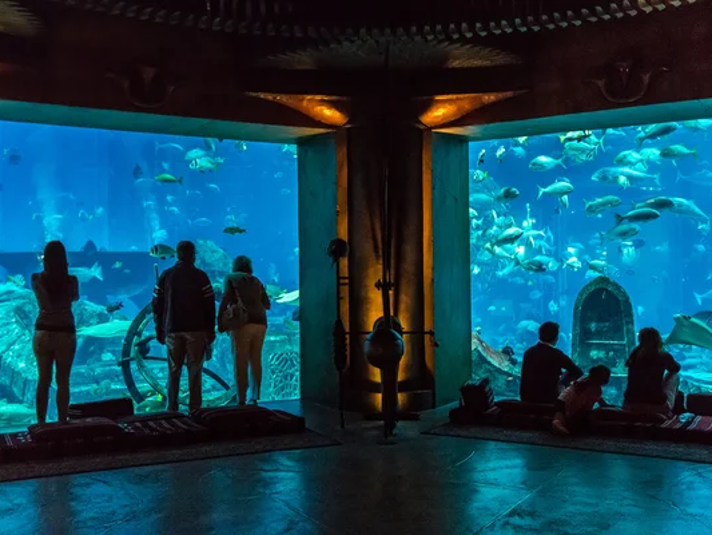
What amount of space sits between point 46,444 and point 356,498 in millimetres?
2740

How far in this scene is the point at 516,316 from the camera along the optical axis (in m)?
52.9

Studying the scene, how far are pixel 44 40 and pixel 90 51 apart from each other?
1.42 feet

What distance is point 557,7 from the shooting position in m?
5.90

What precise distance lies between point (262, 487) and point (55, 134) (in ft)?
234

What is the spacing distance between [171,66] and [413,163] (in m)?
2.93

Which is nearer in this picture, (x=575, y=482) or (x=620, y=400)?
(x=575, y=482)

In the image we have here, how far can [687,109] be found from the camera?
7.32 metres

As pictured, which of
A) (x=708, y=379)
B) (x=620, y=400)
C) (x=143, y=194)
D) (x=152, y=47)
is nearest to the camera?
(x=152, y=47)

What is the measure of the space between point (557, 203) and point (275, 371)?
3866 cm

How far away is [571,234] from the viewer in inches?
2299

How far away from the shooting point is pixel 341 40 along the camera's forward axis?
21.2ft

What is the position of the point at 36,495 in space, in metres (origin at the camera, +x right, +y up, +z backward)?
(-2.08, -1.49, -4.46)

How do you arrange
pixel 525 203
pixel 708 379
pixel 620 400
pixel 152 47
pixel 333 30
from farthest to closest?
1. pixel 525 203
2. pixel 708 379
3. pixel 620 400
4. pixel 152 47
5. pixel 333 30

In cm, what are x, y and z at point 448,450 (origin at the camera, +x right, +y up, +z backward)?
(78, -153, -566)

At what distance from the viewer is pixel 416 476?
4.84m

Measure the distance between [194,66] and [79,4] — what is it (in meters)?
2.16

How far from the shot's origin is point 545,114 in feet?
25.0

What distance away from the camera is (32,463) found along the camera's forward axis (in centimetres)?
531

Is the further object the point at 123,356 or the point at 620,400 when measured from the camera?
the point at 620,400

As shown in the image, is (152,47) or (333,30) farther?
(152,47)

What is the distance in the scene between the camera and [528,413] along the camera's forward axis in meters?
6.46

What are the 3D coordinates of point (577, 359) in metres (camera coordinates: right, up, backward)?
(3.75, -1.55, -11.32)
